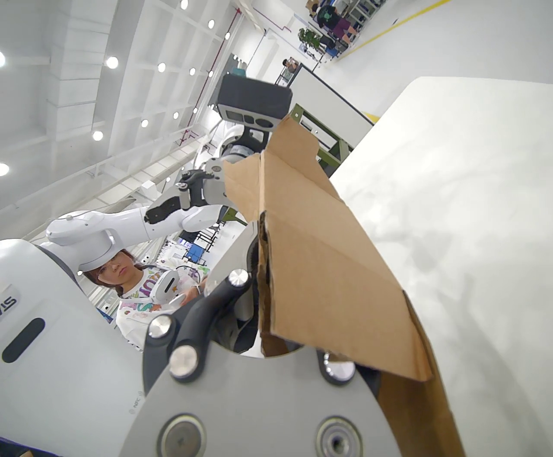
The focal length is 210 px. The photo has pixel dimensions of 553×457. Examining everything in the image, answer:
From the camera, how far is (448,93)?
324 millimetres

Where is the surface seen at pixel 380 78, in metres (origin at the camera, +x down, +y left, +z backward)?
(-1.385, -1.079, -1.986)

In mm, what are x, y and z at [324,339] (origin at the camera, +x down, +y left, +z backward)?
(39, -16, -63)

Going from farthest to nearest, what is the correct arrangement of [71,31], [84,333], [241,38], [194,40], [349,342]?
[241,38] > [194,40] > [71,31] > [84,333] > [349,342]

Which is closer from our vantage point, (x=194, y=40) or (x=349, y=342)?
(x=349, y=342)

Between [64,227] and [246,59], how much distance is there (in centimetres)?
708.3

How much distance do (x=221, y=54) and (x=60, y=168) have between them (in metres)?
5.16

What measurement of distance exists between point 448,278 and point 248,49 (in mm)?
7373

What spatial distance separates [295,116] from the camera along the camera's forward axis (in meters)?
0.93

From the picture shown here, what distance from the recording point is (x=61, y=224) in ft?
1.41

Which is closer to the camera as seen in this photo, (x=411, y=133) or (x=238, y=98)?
(x=238, y=98)

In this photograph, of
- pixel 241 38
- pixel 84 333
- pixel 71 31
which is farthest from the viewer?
pixel 241 38

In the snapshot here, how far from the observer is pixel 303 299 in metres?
0.07

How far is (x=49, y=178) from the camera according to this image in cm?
375.8

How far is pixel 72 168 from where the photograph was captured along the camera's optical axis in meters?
4.11

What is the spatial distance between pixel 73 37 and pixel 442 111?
519.1 cm

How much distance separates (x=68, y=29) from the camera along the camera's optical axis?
278.9 centimetres

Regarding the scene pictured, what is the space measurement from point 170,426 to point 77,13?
5233 millimetres

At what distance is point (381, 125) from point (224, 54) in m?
7.27

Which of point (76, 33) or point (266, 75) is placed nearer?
point (76, 33)

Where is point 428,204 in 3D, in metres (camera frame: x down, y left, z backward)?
(-0.016, -0.210, -0.269)

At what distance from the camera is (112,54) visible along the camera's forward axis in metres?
3.73

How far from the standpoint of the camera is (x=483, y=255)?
0.603 feet
